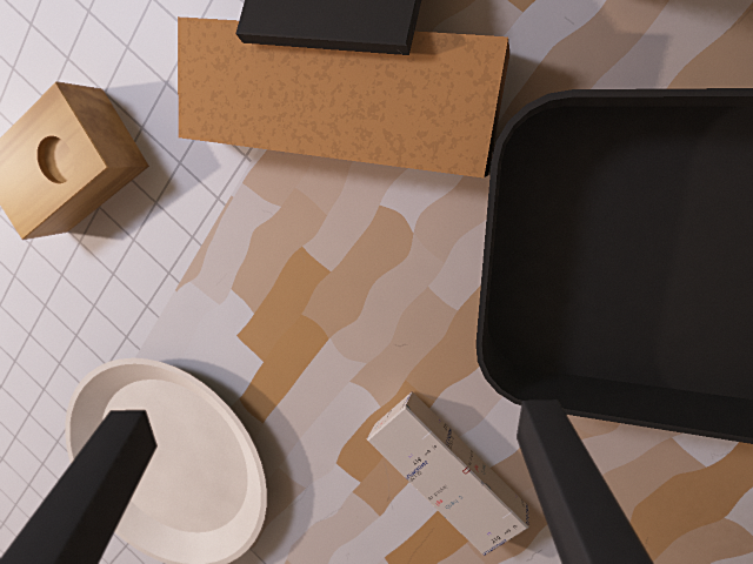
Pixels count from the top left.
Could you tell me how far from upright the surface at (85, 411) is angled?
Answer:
about 55 deg
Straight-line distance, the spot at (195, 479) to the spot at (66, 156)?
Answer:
about 18.7 cm
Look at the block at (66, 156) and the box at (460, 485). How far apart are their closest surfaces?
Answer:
about 17.1 cm
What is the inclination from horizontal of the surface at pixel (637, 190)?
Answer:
about 0 deg
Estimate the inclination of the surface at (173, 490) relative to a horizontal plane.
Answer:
about 0 deg
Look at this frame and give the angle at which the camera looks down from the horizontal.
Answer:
about 68 deg
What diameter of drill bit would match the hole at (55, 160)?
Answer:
about 2.2 cm
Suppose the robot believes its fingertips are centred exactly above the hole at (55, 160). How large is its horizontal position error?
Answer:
about 18.4 cm
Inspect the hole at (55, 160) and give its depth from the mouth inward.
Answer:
about 0.4 cm
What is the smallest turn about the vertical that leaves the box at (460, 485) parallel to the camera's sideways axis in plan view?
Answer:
about 42 deg
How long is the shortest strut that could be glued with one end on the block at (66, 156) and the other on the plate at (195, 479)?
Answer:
about 7.4 cm
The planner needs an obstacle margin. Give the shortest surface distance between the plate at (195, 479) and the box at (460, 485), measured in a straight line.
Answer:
about 6.3 cm
